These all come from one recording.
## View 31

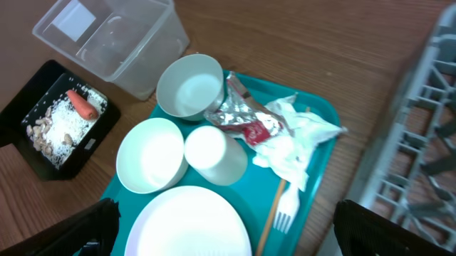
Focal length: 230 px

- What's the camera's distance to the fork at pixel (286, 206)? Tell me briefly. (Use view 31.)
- Looks like 30.3 centimeters.
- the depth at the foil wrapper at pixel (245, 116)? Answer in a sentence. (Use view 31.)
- It's roughly 31.7 centimeters from the lens.
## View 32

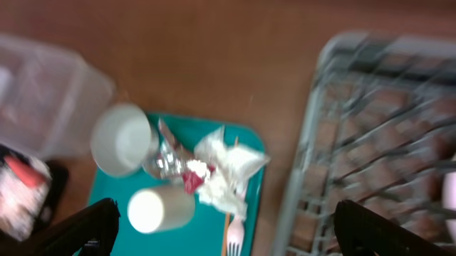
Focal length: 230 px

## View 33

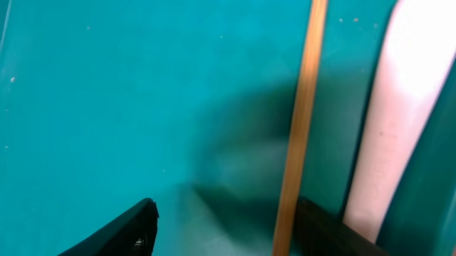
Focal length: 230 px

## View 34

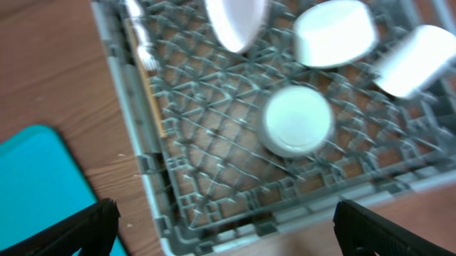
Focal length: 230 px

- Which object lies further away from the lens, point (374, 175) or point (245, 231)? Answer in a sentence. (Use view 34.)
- I'd go with point (374, 175).
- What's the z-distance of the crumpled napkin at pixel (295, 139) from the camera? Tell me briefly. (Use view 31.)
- 31.2 centimeters.
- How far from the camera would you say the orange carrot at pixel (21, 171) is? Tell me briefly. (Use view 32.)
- About 46.6 centimeters from the camera.
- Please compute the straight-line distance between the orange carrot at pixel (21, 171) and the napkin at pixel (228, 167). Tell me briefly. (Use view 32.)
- Best guess: 43.9 centimeters.
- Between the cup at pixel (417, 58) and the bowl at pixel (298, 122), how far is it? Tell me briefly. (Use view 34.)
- Roughly 21.9 centimeters in a straight line.
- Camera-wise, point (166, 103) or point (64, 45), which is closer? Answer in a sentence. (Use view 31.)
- Point (166, 103) is the nearer one.
